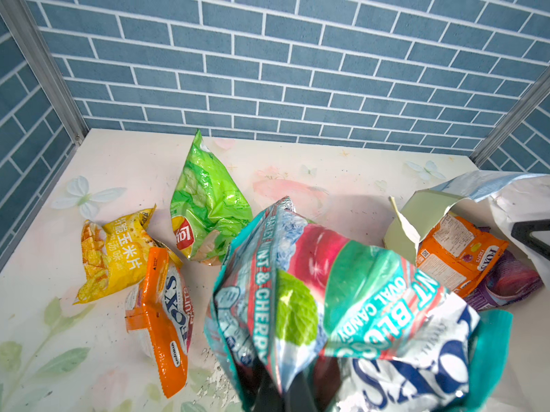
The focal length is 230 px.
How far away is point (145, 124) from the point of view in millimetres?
594

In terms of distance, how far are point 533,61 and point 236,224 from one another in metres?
0.859

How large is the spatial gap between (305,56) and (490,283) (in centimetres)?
52.9

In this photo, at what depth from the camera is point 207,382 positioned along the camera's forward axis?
28.3cm

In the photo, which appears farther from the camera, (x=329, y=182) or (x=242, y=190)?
(x=329, y=182)

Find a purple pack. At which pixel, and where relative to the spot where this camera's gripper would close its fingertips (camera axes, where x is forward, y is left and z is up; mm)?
(507, 282), offset (198, -305, -38)

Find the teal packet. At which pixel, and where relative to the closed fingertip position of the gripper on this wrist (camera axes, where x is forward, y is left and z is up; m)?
(335,302), offset (-0.015, -0.017, 0.025)

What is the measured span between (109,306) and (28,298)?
0.350 feet

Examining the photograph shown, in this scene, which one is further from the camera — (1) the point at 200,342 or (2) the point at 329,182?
(2) the point at 329,182

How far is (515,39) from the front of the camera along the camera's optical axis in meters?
0.559

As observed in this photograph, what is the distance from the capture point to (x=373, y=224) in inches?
19.59

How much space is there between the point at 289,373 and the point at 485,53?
0.824m

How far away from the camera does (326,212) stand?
0.496 m

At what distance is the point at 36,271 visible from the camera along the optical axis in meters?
0.345

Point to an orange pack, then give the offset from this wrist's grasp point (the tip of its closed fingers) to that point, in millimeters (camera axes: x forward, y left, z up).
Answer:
(160, 321), offset (145, 122, -57)

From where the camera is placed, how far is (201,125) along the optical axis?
24.16 inches

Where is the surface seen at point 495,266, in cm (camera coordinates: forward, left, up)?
(30.4, -30.6, -7.8)

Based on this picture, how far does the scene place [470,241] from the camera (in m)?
0.317

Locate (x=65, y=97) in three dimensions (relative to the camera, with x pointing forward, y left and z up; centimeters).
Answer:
(53.1, 45.2, 21.9)
